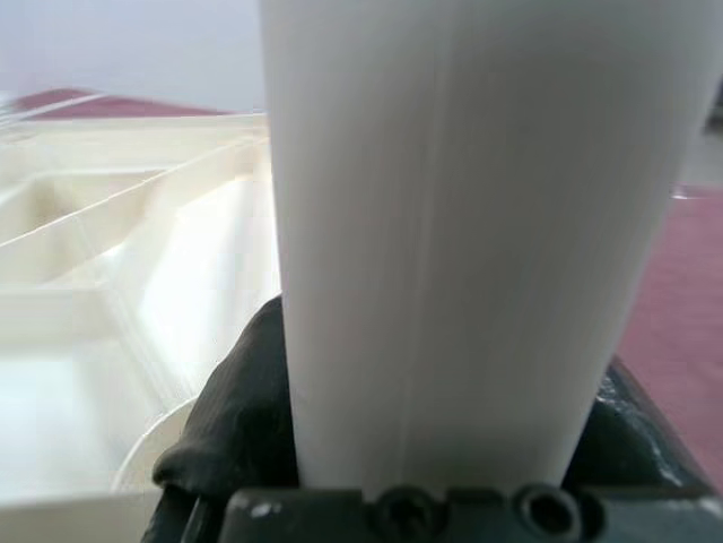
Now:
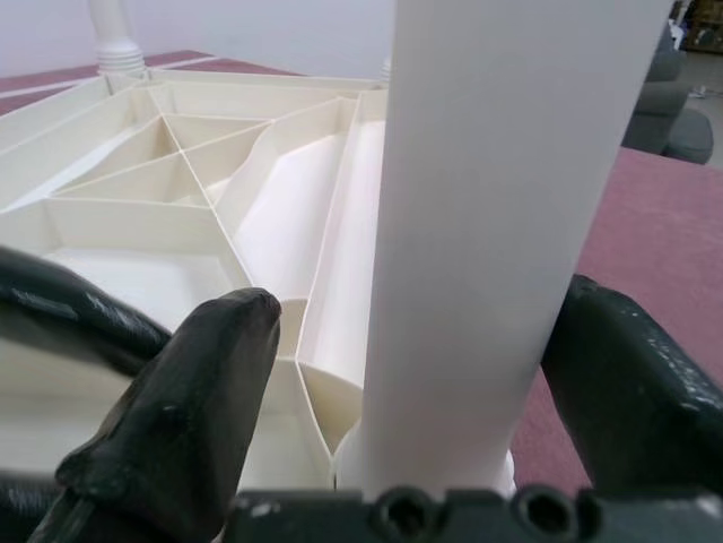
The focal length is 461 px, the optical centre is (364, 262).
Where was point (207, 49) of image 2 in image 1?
[90, 84]
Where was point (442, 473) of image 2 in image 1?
out of view
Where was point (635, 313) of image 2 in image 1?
on the gripper
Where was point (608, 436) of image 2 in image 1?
on the gripper
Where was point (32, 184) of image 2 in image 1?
out of view
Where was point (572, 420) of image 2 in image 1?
on the gripper
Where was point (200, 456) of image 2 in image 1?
on the gripper
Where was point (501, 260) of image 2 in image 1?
out of view
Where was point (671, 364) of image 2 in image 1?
on the gripper
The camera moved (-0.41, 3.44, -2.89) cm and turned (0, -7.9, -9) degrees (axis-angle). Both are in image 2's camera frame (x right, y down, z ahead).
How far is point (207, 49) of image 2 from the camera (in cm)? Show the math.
Match in image 1: (90, 84)
Lens distortion: small
Corrected for the turn = (90, 84) rotated by (0, 7.9, 9) degrees = (198, 62)
Disparity in y = 62 - 49 = 13 px
Pixels from centre = 62 - 262 = -200 px
Depth = (focal length * move down - pixels from centre * move ahead) / disparity = (461 * 3.44 - (-200) * (-2.89)) / 13 = (1585.84 - 578) / 13 = 1007.84 / 13 = 77.5 cm
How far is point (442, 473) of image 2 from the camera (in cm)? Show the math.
Match in image 1: out of view, so can't triangulate
Estimated depth ~ 9.4 cm
